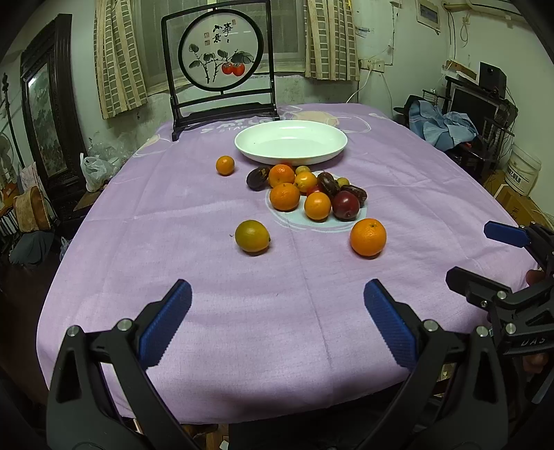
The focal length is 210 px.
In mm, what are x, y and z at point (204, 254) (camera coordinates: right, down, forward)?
(-90, 44, 254)

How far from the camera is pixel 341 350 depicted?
0.16 meters

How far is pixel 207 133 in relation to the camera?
1.915 feet

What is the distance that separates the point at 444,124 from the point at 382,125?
78.2 cm

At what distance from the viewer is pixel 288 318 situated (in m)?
0.19

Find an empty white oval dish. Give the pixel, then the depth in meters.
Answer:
(291, 144), 0.488 meters

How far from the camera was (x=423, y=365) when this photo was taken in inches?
1.67

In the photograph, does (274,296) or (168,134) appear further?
(168,134)

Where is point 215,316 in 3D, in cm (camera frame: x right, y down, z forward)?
(-6.0, 9.5, 18.9)

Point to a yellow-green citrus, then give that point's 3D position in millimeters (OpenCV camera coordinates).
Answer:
(252, 236), at (-28, 19, 240)

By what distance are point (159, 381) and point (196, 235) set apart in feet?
0.65

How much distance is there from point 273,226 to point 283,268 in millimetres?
72

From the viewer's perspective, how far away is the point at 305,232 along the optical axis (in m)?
0.28

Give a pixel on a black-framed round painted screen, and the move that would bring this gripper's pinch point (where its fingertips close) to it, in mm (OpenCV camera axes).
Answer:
[222,66], offset (-174, -526, 406)

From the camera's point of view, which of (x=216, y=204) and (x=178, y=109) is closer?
(x=216, y=204)

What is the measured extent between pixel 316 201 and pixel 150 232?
0.824ft

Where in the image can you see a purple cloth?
[208, 215]

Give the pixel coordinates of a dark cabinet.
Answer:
[45,114]

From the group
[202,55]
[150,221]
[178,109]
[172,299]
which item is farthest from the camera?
[178,109]

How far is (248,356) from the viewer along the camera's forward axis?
15.7cm

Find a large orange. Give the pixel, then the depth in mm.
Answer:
(368, 237), 225 mm

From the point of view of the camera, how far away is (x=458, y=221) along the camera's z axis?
10.51 inches

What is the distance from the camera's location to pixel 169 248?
0.860 feet
